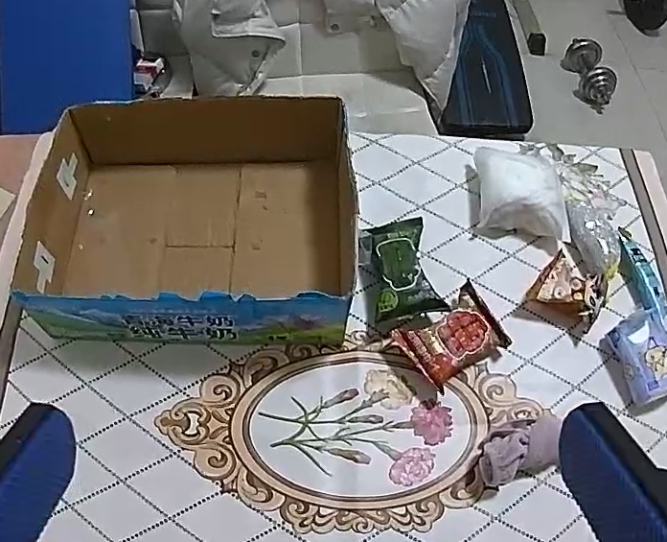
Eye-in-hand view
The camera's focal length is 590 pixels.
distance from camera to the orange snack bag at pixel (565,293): 0.60 m
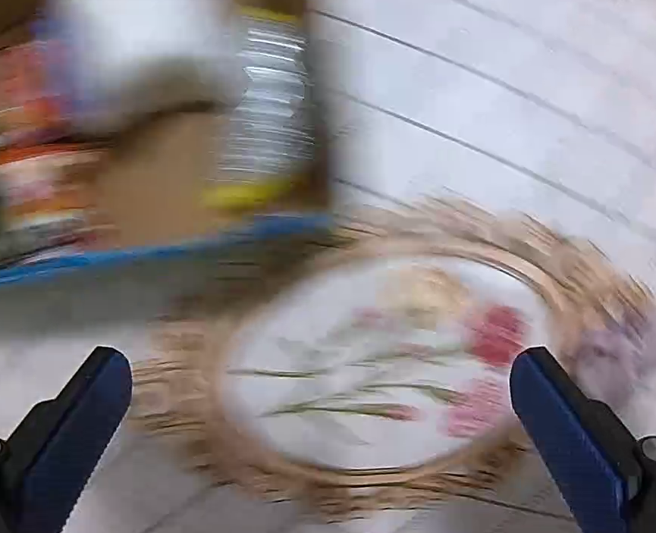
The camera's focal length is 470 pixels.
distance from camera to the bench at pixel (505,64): 0.30 m
